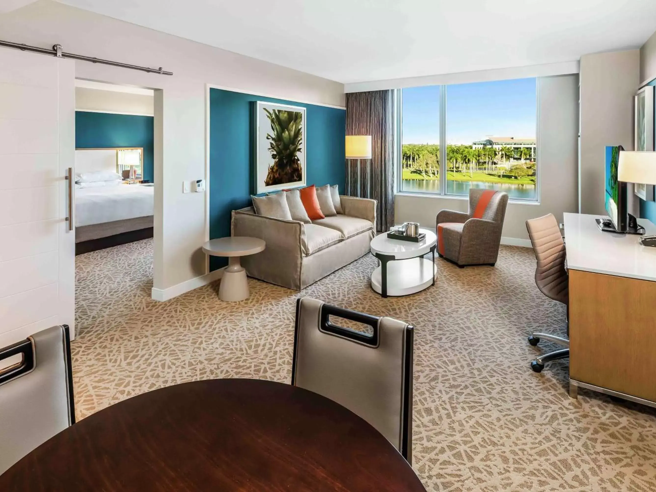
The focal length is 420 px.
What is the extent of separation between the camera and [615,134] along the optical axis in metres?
4.73

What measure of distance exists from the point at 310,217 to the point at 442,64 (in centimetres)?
261

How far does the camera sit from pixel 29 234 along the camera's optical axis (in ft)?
9.43

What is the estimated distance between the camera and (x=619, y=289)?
7.24 feet

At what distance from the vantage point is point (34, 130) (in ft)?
9.26

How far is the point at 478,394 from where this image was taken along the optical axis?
2.51 m

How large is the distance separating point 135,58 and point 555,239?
12.2 feet

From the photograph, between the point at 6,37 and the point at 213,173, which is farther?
the point at 213,173

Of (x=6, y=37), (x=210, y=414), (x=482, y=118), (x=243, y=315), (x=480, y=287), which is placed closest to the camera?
(x=210, y=414)

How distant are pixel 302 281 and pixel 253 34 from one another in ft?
8.04

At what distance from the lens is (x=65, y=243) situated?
311cm

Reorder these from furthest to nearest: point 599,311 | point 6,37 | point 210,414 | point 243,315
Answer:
1. point 243,315
2. point 6,37
3. point 599,311
4. point 210,414

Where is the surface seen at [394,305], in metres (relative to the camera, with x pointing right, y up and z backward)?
(0.64, -0.56, -3.96)

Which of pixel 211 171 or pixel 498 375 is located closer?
pixel 498 375

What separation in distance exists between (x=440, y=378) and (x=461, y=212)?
11.6 ft

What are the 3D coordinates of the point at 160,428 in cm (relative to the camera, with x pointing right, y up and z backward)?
(-42, -46, -104)

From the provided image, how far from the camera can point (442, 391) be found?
2.55m

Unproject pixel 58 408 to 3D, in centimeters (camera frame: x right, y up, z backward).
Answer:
(-81, -49, -125)

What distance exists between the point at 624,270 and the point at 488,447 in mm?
1192

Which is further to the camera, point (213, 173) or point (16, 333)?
point (213, 173)

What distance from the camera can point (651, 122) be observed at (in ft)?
12.1

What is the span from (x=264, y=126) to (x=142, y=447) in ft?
15.0

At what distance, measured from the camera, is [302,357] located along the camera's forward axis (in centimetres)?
150
